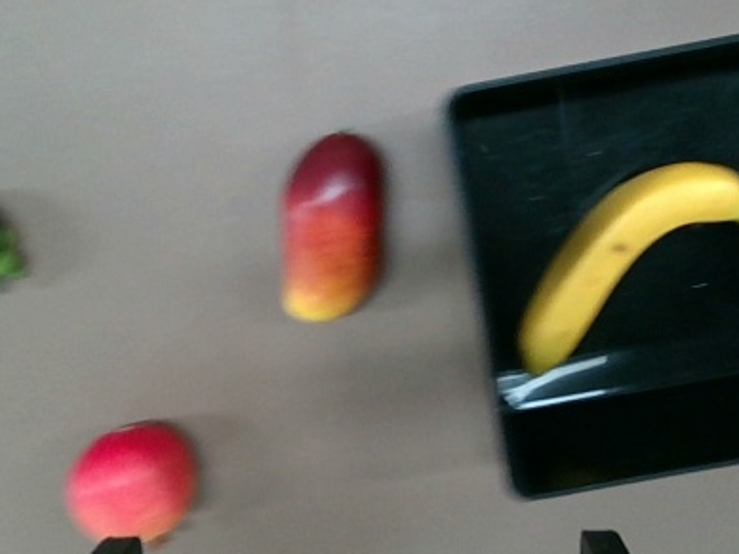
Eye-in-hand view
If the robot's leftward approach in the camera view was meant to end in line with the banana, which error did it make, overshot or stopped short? Overshot.
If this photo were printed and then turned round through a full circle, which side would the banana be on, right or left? Right.
